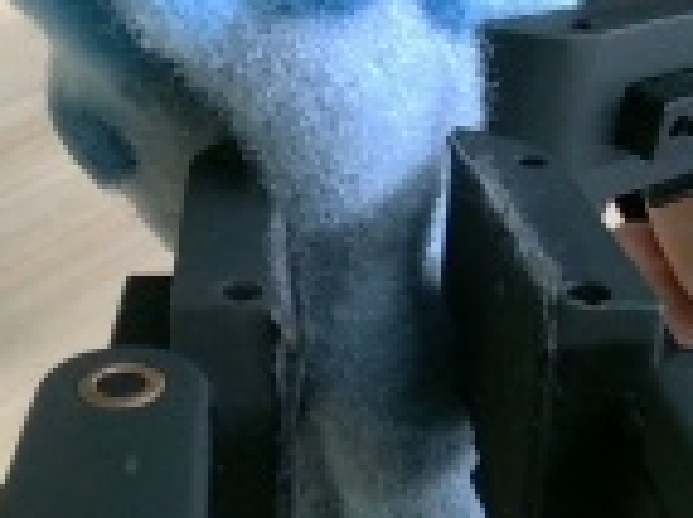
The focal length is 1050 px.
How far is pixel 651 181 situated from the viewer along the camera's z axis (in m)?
0.133

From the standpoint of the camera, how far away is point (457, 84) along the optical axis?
0.348 feet

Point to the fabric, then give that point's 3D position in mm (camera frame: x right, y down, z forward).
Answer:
[317,12], at (-3, -22, 91)

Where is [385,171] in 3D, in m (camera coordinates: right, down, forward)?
(0.003, -0.008, 0.095)

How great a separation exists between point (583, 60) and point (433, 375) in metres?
0.039

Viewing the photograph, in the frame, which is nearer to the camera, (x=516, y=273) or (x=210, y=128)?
(x=516, y=273)

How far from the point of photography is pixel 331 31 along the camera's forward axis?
92 millimetres

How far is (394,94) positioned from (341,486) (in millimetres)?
36

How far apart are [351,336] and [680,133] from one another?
0.056 metres

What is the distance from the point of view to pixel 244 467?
7.8 centimetres

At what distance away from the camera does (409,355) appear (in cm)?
9.6

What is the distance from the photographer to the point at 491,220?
0.084 metres

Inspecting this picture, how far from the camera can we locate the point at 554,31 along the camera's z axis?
0.363 feet

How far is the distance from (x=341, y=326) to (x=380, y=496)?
0.016m

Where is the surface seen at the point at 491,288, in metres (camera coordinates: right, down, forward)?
(0.011, 0.002, 0.084)

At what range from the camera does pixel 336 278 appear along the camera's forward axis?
0.095 meters
